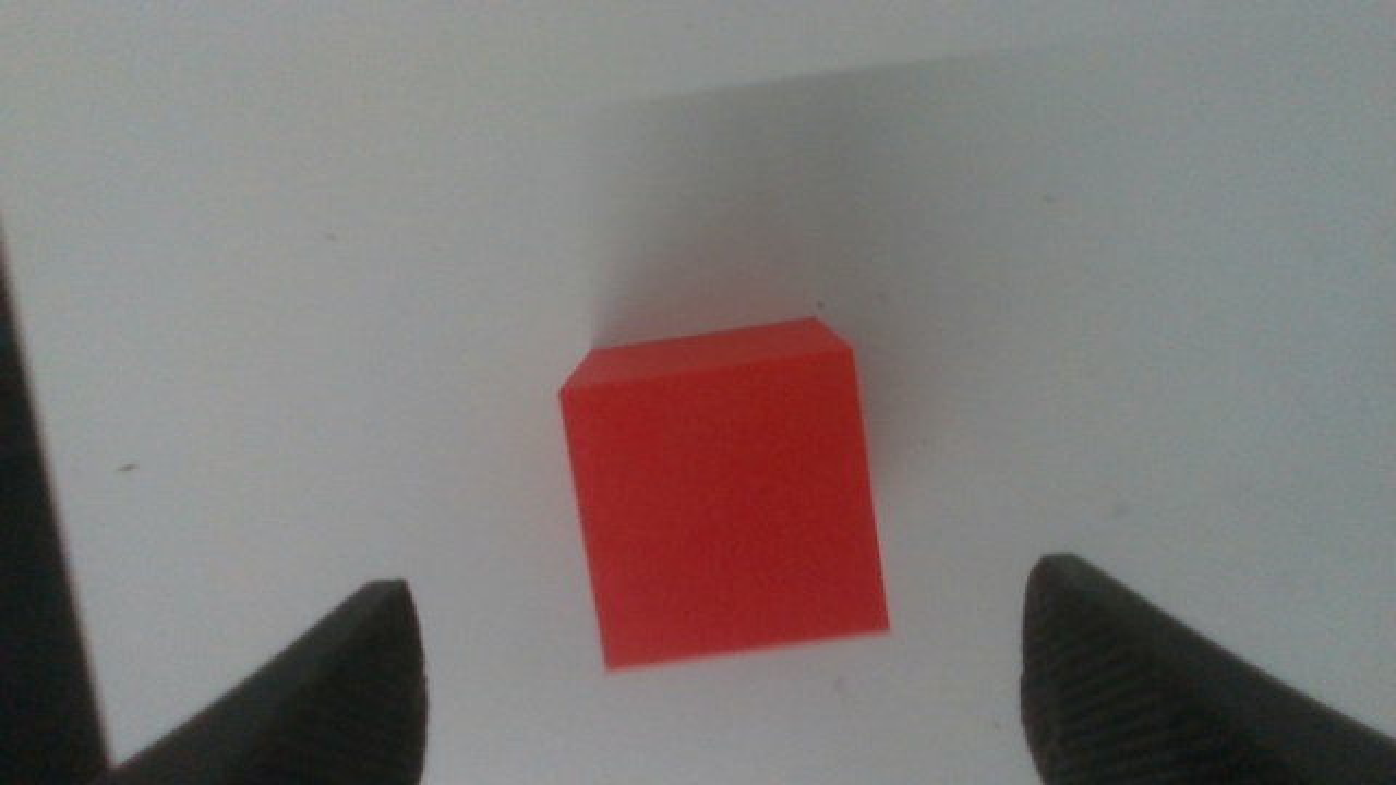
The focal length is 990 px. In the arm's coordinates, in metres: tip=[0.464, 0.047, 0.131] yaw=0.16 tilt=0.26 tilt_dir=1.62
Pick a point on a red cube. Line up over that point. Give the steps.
Red cube: pixel (714, 417)
Spot straight below the gripper: (714, 553)
Offset right in the picture ≈ 0.000 m
Offset up in the picture ≈ 0.022 m
Picture right, in the arm's axes = (cos(yaw), sin(yaw)) = (cos(0.16), sin(0.16)) = (0.987, 0.159)
Picture up, in the arm's axes = (-sin(yaw), cos(yaw)) = (-0.159, 0.987)
Move = offset right × picture right + offset up × picture up = 0.000 × (0.987, 0.159) + 0.022 × (-0.159, 0.987) = (-0.003, 0.022) m
New position = tip + move = (0.464, 0.047) + (-0.003, 0.022) = (0.461, 0.069) m
Distance to move = √((-0.003)² + 0.022²) = 0.022 m
Lined up already (within 0.02 m)? 0.022 ≥ 0.02, so no
